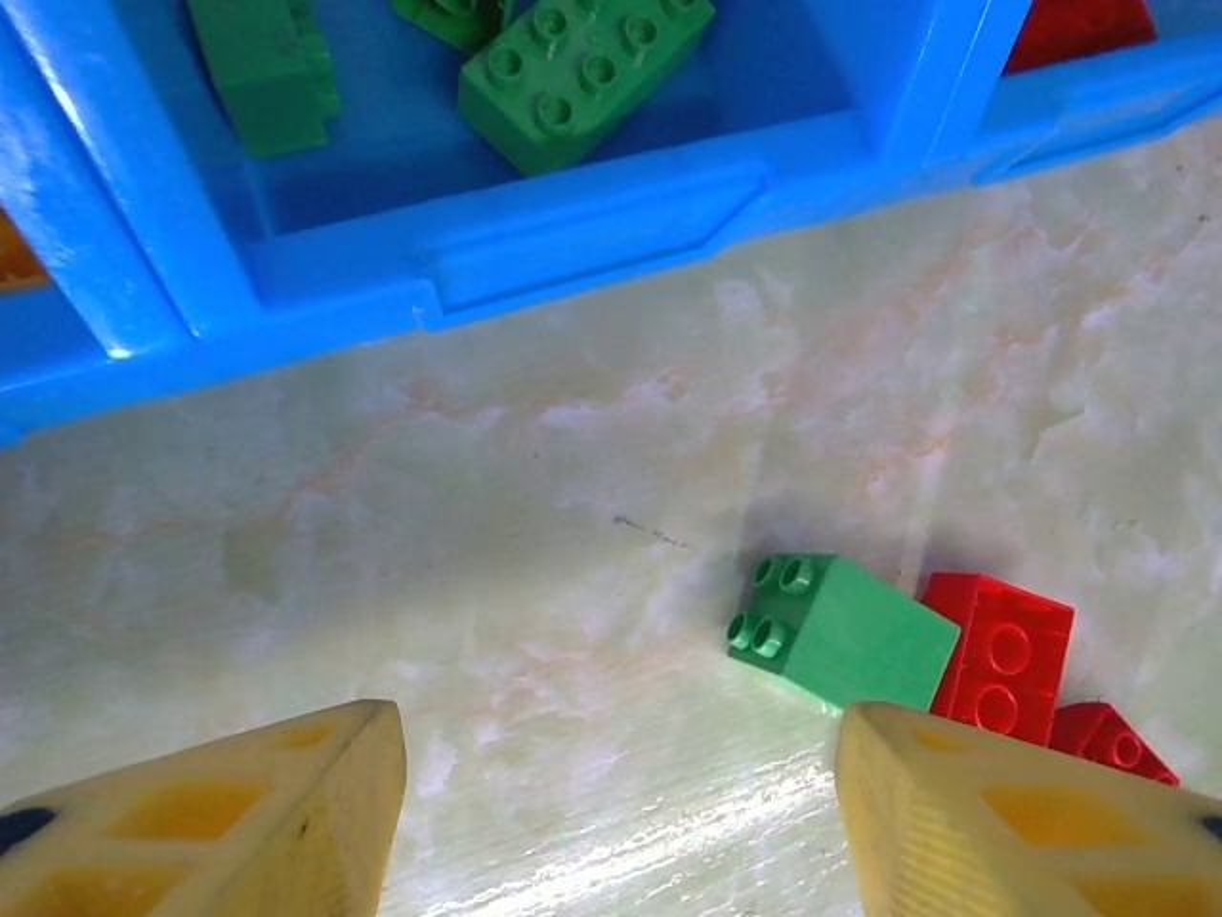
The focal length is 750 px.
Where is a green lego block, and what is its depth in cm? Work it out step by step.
Position in the image: (825, 625)
Edges: (756, 592), (941, 679)
Size in pixels = √((941 − 756)² + (679 − 592)²) = 204 px
Real size ≈ 4.8 cm
Depth = focal length × real size ÷ size in pixels = 750 × 4.8 ÷ 204 = 17.6 cm
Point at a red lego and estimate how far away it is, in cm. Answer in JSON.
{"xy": [999, 686], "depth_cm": 19.1}
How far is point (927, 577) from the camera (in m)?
0.216
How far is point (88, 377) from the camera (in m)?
0.127
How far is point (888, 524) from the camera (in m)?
0.214
